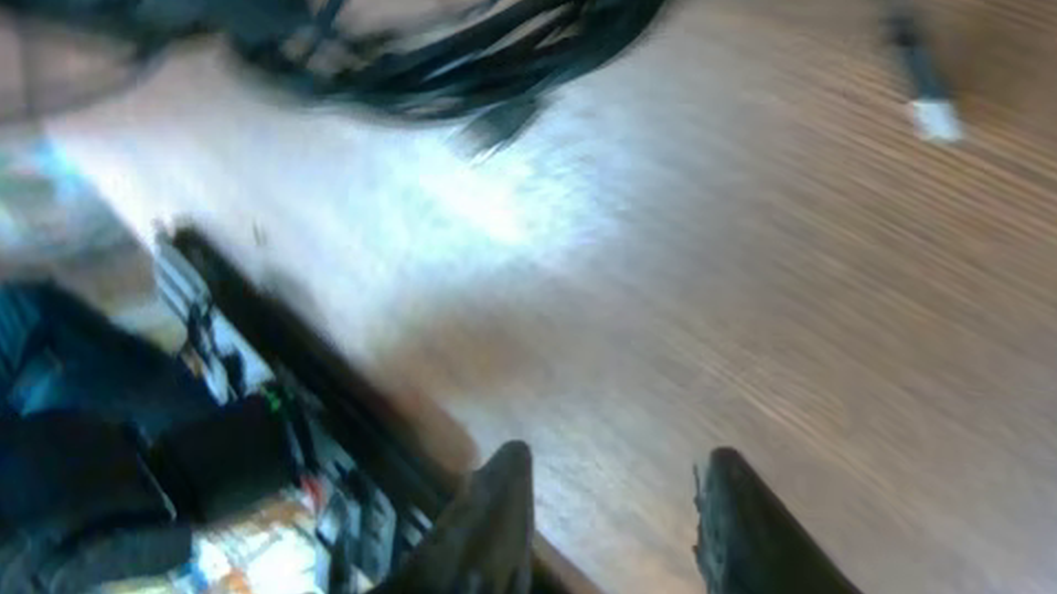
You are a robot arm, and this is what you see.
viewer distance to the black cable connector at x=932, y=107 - 7.3in
